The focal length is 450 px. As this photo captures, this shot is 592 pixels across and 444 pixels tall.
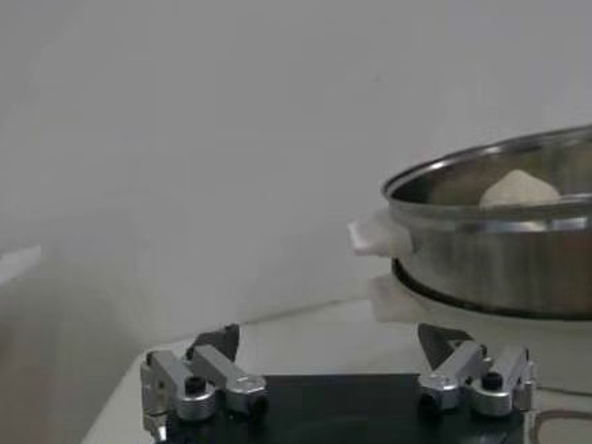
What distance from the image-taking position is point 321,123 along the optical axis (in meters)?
0.669

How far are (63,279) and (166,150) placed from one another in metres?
0.271

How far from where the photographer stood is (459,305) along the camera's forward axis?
1.030 ft

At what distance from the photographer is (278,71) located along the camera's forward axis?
653 mm

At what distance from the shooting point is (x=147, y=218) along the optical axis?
0.700 metres

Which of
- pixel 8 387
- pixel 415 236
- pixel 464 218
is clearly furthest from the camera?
pixel 8 387

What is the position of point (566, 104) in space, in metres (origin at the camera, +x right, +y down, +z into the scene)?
(0.405, -0.175, 0.663)

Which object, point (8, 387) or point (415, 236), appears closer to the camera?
point (415, 236)

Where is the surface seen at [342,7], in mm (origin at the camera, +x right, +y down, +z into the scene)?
(66, -302, 636)

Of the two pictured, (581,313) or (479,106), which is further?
(479,106)

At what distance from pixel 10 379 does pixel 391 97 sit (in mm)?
774

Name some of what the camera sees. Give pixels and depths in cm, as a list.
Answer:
- steamer (574, 251): 25.4 cm

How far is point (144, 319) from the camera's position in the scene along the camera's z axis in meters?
0.736

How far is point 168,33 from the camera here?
64.3 centimetres

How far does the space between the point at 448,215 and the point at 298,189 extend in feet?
1.334

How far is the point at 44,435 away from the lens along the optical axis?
78.0 cm

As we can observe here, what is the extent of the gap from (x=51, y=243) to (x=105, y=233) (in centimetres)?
8.8

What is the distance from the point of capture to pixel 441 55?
64.8cm
